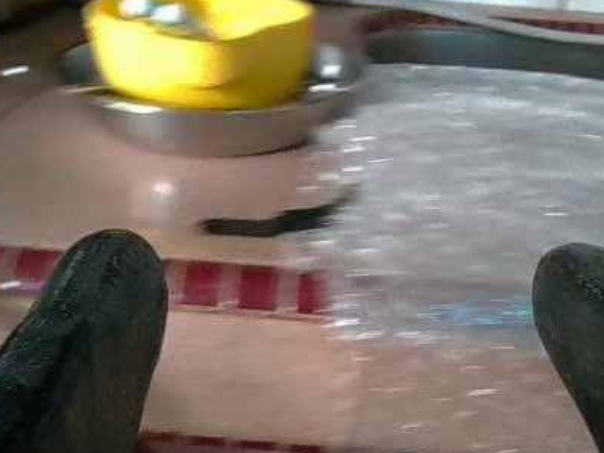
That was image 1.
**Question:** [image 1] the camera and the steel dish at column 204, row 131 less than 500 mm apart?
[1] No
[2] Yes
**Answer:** [2] Yes

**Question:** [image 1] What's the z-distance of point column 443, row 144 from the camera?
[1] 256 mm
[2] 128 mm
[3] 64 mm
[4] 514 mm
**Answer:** [1] 256 mm

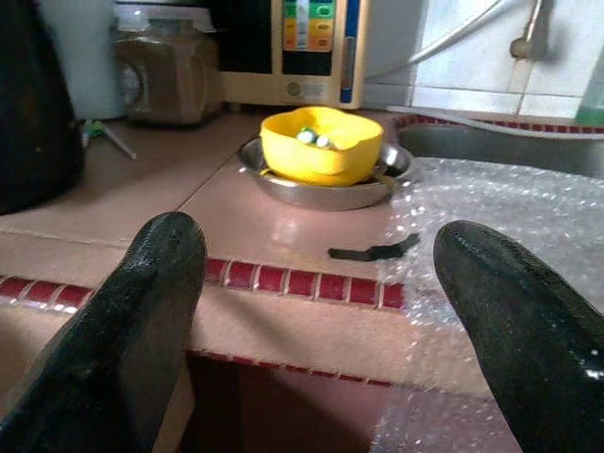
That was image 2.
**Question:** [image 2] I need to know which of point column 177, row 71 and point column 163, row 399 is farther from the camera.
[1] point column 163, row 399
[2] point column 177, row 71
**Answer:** [2] point column 177, row 71

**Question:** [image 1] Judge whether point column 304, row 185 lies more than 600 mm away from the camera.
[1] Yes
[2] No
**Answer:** [2] No

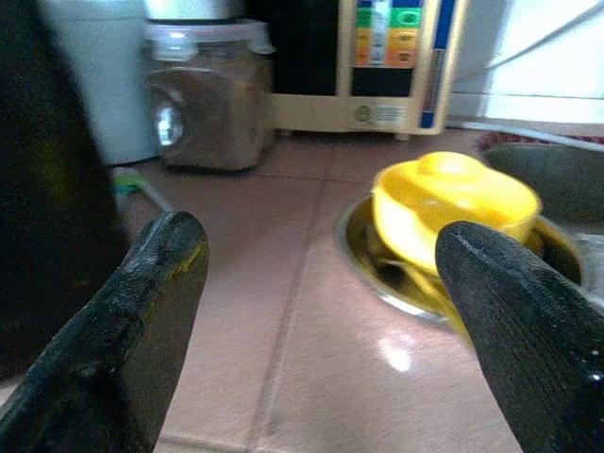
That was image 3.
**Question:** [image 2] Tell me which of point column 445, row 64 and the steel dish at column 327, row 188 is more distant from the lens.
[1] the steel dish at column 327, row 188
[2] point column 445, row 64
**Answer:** [2] point column 445, row 64

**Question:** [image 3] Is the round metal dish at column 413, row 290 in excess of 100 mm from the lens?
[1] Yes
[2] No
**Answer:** [1] Yes

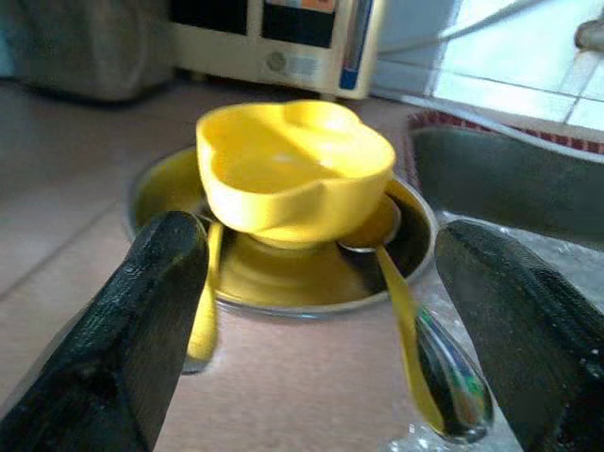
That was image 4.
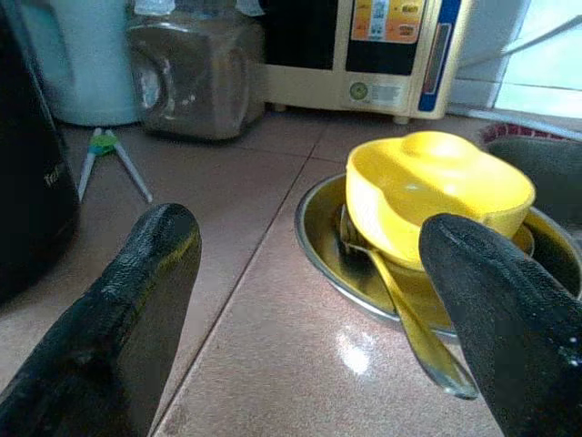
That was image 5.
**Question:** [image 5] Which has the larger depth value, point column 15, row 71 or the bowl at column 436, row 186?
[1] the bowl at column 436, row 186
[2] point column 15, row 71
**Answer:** [1] the bowl at column 436, row 186

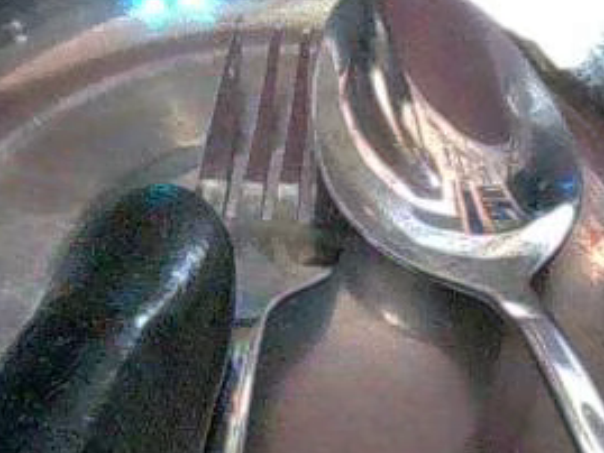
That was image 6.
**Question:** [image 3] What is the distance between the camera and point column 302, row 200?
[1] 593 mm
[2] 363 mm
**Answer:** [2] 363 mm

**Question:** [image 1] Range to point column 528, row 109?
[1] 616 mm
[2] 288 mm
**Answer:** [2] 288 mm

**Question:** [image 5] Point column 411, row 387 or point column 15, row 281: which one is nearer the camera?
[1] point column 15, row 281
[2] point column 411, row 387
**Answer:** [2] point column 411, row 387

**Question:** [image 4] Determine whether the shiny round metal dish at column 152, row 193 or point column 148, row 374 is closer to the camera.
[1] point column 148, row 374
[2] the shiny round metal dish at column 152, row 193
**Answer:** [1] point column 148, row 374

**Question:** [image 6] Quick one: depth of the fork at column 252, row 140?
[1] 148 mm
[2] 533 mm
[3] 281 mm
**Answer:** [1] 148 mm

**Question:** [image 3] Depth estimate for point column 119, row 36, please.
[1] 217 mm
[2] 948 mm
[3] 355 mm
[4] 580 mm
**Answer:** [3] 355 mm

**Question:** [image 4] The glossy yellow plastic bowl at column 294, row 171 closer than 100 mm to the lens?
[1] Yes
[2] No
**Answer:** [2] No

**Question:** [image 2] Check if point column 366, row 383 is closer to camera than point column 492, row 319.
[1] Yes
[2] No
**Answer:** [2] No

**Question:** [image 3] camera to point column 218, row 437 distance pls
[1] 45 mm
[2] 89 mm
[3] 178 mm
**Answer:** [3] 178 mm

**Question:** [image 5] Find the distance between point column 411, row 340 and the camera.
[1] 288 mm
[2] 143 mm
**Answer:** [2] 143 mm

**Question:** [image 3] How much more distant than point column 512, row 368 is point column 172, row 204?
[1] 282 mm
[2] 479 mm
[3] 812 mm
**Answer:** [1] 282 mm

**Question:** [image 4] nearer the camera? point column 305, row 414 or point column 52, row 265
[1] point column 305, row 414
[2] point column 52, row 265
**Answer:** [1] point column 305, row 414

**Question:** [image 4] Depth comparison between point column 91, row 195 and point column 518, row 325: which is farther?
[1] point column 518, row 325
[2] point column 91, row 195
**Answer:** [2] point column 91, row 195

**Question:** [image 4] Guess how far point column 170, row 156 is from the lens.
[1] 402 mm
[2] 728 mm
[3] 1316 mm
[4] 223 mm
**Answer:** [4] 223 mm

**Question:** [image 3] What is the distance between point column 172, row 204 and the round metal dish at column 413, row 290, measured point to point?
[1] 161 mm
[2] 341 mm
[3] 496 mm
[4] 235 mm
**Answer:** [4] 235 mm

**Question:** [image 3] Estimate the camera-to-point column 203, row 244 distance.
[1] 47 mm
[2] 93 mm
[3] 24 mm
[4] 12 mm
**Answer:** [2] 93 mm

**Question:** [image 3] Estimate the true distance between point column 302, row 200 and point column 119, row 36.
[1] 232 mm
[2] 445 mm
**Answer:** [1] 232 mm

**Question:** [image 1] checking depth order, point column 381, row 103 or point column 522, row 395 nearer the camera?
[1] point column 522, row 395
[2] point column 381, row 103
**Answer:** [1] point column 522, row 395

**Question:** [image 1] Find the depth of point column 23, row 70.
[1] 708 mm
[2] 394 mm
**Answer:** [2] 394 mm

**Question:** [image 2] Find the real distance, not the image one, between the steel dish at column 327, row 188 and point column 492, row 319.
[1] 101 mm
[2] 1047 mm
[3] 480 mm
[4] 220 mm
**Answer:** [4] 220 mm

